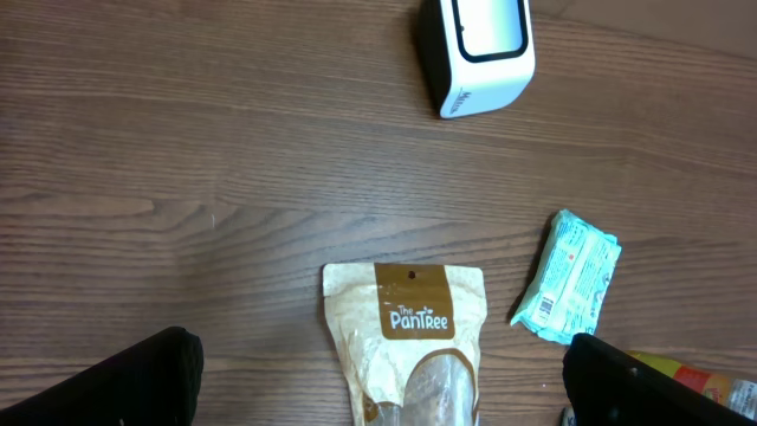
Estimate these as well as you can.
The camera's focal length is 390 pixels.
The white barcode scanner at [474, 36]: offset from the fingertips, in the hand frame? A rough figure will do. Right by 0.08 m, up by 0.06 m, forward by 0.30 m.
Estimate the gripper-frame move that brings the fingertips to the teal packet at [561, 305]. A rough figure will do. Right by 0.17 m, down by 0.16 m, forward by 0.21 m.
